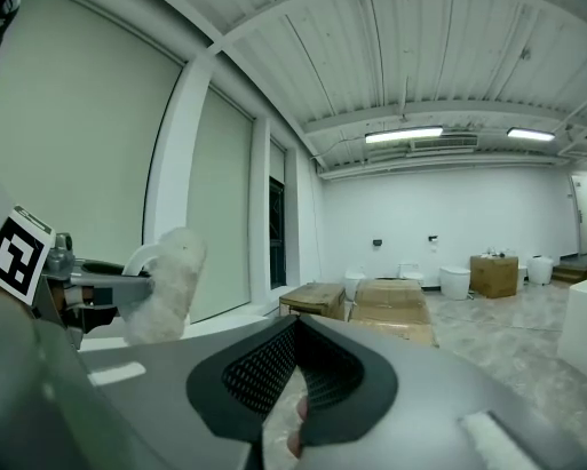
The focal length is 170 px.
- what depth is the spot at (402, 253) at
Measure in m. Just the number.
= 2.885
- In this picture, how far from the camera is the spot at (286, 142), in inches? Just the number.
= 92.2
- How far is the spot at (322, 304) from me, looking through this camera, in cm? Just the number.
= 130.3
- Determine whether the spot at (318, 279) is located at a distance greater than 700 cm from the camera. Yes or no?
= No
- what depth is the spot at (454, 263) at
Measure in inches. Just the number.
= 95.8
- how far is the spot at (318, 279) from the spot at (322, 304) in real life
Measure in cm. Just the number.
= 165.1
